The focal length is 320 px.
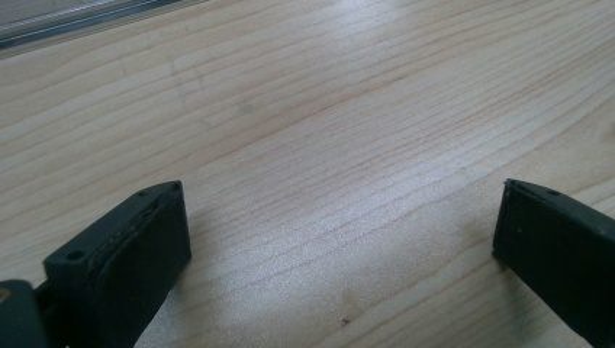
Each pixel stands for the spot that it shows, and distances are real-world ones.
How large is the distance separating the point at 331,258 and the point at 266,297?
0.073 ft

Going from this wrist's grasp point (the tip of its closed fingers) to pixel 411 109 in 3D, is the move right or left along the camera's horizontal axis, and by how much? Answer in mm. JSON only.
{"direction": "right", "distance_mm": 30}

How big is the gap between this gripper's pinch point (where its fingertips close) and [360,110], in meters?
0.034

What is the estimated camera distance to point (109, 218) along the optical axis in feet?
0.218

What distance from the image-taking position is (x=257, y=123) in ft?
0.387

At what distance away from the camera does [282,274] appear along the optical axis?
94 millimetres

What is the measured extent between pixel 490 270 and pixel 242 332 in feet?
0.245

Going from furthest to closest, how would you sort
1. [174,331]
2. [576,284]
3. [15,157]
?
1. [15,157]
2. [174,331]
3. [576,284]

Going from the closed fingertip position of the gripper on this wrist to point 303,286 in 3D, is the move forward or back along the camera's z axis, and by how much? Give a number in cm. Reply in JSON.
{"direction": "back", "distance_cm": 2.1}

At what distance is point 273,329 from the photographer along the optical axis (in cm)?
8.8

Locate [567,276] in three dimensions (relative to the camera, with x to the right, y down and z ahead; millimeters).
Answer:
(55, 22, 66)

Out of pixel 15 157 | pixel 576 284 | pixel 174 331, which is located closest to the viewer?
pixel 576 284

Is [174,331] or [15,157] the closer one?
[174,331]

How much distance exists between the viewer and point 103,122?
0.119 m

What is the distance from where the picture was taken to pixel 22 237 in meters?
0.100

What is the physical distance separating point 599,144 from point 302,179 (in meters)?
0.107

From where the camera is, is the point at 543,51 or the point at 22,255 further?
the point at 543,51

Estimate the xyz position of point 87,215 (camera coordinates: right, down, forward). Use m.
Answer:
(-0.073, 0.014, 0.103)

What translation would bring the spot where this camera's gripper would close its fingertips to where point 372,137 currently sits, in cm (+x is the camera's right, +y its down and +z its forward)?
(1.4, -2.1, 0.1)

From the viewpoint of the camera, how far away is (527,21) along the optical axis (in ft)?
0.461

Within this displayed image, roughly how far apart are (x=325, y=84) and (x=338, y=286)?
0.251 ft

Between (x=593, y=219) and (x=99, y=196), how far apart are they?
13.6cm

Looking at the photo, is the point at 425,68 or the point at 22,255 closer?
the point at 22,255

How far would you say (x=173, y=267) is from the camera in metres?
0.079

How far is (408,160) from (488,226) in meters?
0.033

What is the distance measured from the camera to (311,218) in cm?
10.2

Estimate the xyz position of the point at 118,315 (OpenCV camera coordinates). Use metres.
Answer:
(-0.037, 0.027, 0.061)
